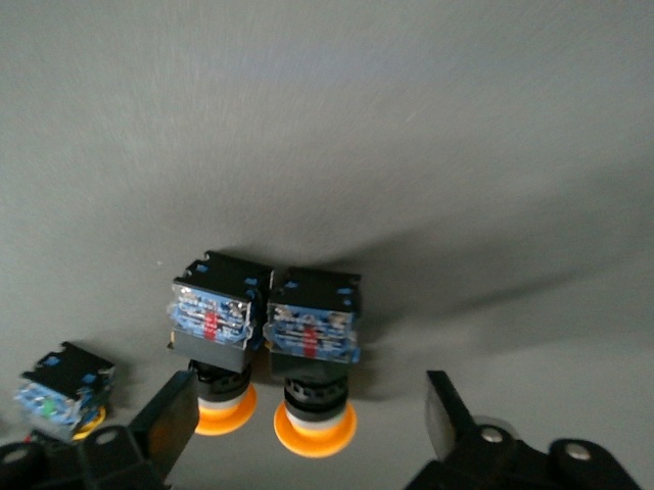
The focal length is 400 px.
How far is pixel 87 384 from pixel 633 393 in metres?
0.27

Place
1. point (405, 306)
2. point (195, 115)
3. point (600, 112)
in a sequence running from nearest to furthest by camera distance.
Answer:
point (600, 112), point (195, 115), point (405, 306)

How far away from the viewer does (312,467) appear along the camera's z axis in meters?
0.24

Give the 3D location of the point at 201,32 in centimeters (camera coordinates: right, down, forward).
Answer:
(-4.5, -7.6, 13.9)

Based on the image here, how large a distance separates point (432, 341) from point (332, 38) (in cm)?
13.2

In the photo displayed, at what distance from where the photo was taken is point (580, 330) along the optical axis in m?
0.17

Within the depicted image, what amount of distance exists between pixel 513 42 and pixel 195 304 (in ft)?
0.49

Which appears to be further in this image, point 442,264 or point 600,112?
point 442,264

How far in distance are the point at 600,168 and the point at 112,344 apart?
245mm

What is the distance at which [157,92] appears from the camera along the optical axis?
151 mm

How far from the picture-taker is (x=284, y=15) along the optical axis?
132mm

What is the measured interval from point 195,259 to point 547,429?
7.41 inches

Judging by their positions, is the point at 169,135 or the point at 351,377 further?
the point at 351,377

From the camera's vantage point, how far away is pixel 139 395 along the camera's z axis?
9.25 inches

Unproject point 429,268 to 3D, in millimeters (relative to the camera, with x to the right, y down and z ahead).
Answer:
(42, 9, 165)

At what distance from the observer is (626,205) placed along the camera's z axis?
14.0 cm

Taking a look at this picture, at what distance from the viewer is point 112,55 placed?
0.487ft

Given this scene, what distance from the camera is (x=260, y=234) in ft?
0.56

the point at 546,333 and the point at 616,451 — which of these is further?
the point at 616,451

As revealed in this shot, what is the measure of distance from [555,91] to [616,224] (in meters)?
0.06

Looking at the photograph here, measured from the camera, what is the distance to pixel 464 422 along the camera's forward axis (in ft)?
0.37

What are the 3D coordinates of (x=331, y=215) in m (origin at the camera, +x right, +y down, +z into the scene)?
(0.001, -0.013, 0.162)

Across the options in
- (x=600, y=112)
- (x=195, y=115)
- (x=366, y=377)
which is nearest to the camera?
(x=600, y=112)
